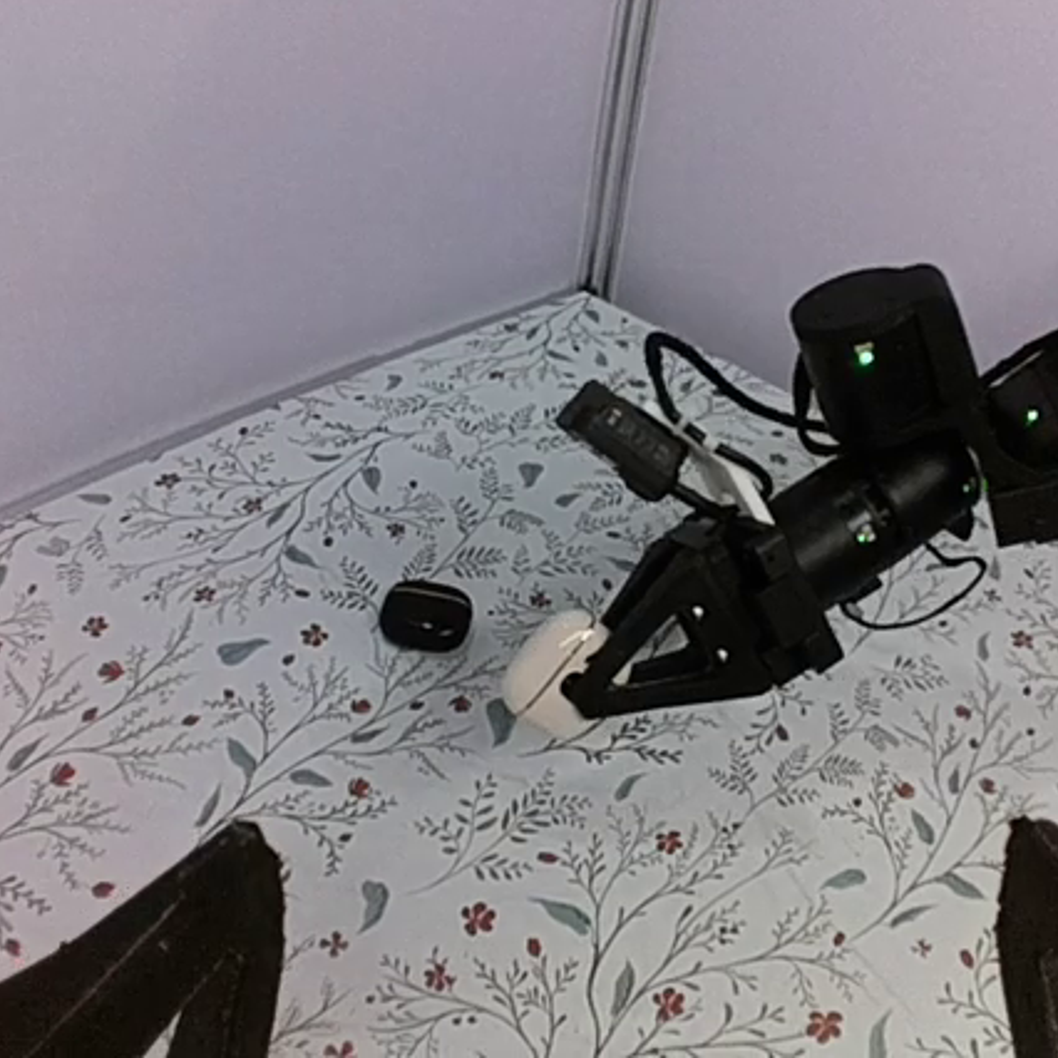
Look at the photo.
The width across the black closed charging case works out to 5.2 centimetres.
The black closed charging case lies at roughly 47.3 centimetres from the camera.
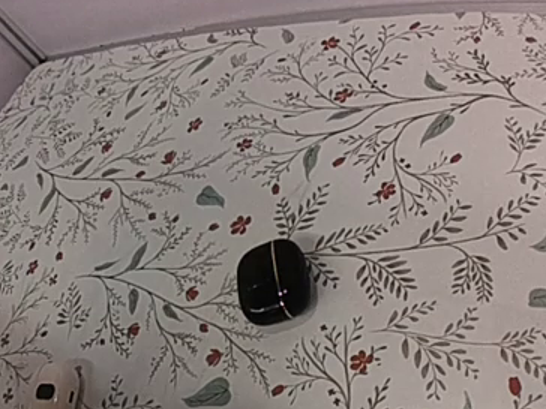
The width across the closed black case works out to 4.6 centimetres.
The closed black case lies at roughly 29.5 centimetres from the camera.
